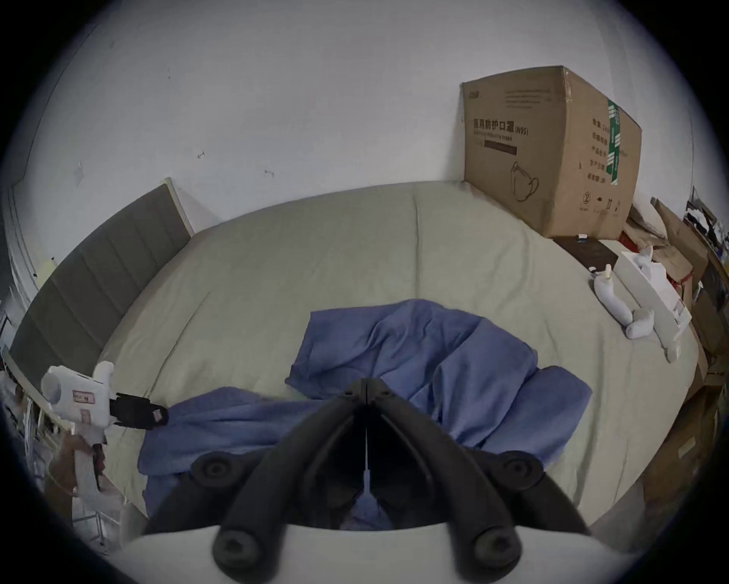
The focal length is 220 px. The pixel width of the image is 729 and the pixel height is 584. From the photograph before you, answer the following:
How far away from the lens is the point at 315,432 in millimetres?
64

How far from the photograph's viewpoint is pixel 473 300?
325 millimetres

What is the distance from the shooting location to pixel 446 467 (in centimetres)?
4.5

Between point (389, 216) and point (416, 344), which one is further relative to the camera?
point (389, 216)

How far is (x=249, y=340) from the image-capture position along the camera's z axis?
0.323 m

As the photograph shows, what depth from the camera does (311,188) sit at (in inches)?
35.97

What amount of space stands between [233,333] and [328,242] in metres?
0.311

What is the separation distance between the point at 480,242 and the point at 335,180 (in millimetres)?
715

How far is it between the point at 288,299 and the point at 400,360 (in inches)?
9.51

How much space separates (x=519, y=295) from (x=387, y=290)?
239 mm

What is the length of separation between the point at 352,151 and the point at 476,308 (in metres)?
0.843

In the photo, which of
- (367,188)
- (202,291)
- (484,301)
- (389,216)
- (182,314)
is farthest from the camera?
(367,188)

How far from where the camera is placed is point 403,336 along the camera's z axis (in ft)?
0.888

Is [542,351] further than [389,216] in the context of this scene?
No

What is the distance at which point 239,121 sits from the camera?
25.65 inches

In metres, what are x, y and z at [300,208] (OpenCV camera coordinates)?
(-0.257, -0.334, 0.800)

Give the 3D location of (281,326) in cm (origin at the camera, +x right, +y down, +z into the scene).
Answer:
(-13.6, 5.7, 33.8)

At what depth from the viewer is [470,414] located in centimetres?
17.5

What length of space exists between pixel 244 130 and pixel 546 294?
1196 mm

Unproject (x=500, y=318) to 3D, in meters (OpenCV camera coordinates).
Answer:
(0.210, 0.041, 0.290)

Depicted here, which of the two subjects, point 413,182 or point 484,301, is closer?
point 484,301

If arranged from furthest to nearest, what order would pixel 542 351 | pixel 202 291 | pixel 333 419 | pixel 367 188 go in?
pixel 367 188 → pixel 202 291 → pixel 542 351 → pixel 333 419

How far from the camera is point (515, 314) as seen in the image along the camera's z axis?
0.952 ft
